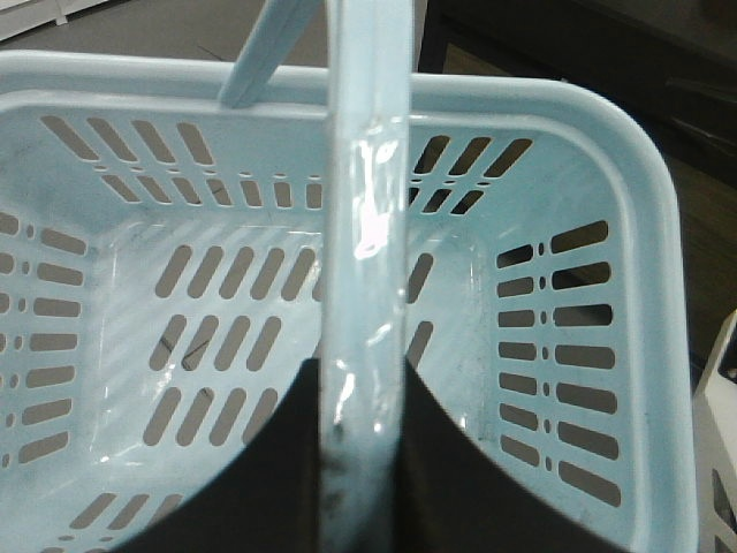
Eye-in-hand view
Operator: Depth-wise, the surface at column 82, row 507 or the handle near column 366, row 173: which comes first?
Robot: the handle near column 366, row 173
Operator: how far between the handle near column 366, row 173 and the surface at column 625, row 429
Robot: about 0.162 meters
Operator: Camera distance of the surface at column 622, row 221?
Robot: about 0.210 meters
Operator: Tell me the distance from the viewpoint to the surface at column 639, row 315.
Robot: about 0.204 meters
